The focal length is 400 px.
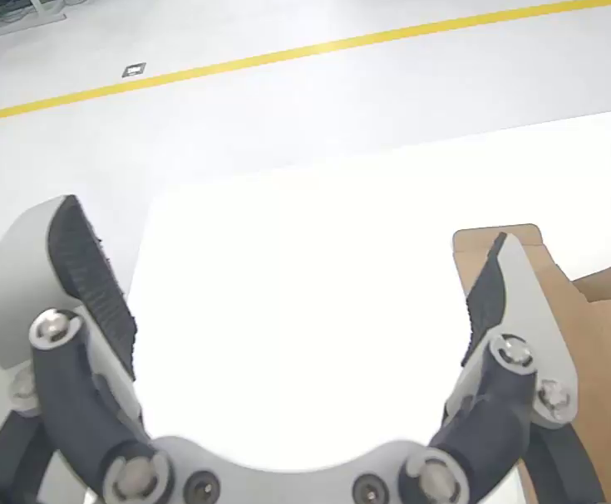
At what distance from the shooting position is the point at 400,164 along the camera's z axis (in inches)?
17.30

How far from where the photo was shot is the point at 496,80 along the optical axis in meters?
1.515

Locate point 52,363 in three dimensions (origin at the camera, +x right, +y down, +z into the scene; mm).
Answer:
(-49, 22, 75)

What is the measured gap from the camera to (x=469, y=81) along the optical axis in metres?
1.537

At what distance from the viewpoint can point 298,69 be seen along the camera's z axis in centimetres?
178.1

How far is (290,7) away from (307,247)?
2.239 meters

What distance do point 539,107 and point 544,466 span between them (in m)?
1.629

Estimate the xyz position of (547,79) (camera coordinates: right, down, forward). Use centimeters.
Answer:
(92.9, -65.9, 147.9)

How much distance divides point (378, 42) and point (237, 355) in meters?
1.851

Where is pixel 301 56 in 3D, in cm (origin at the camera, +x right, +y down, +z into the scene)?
(-1.7, -93.8, 183.2)

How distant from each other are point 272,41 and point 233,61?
23.7cm

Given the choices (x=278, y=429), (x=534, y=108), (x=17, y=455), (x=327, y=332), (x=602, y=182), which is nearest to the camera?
(x=17, y=455)

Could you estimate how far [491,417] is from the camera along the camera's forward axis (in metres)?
0.076

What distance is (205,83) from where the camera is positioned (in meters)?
1.837

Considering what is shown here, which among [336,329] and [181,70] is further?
[181,70]

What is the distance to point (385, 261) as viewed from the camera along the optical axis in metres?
0.374

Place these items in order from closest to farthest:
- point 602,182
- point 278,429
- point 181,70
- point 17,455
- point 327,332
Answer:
point 17,455 → point 278,429 → point 327,332 → point 602,182 → point 181,70

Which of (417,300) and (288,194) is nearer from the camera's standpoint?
(417,300)

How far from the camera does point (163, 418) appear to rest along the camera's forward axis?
1.061 ft

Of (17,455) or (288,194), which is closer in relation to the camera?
(17,455)

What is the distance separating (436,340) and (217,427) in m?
0.185

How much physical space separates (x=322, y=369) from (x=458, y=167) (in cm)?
25.7

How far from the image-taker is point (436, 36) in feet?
5.744
